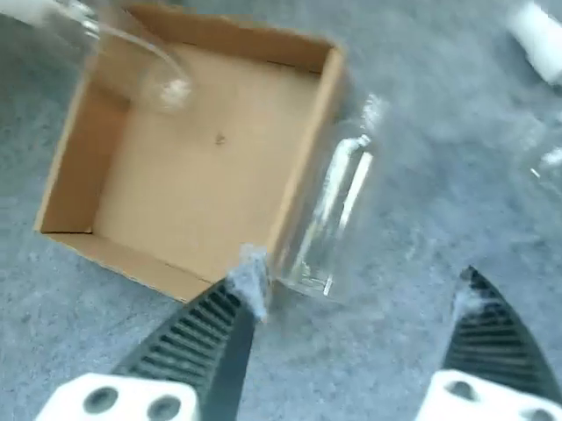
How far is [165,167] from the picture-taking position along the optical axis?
26.9cm

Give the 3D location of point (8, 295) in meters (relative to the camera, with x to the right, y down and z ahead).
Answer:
(-0.212, 0.066, 0.309)

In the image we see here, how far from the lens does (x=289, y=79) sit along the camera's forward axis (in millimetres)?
245

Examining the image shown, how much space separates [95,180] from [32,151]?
0.08 m

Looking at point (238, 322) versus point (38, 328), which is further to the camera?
point (38, 328)

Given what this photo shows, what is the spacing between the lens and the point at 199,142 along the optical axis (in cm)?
26.3

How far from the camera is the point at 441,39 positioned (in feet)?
0.73

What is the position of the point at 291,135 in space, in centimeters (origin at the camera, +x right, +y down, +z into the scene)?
(0.7, -4.6, 24.3)

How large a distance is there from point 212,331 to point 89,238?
0.677ft

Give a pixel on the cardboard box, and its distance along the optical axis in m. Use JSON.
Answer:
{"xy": [202, 183], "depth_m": 0.261}

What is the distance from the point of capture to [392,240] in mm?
226

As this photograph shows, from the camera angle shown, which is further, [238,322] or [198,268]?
[198,268]

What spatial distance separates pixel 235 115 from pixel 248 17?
6.5 cm

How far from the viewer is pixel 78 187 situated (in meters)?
0.26

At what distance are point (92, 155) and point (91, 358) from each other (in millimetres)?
144

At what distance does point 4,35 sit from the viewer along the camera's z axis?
325mm

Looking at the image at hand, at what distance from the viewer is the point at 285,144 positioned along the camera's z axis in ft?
0.80

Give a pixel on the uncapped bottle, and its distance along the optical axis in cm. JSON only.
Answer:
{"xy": [329, 211], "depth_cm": 23.8}

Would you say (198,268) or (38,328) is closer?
(198,268)
